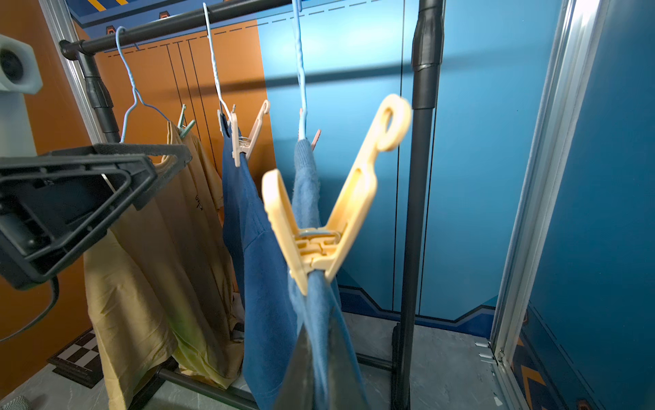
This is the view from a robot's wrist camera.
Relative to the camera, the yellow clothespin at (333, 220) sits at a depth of 0.082 m.
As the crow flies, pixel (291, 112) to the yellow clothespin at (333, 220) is 0.545 m.
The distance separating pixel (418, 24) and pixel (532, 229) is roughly 0.471 m.
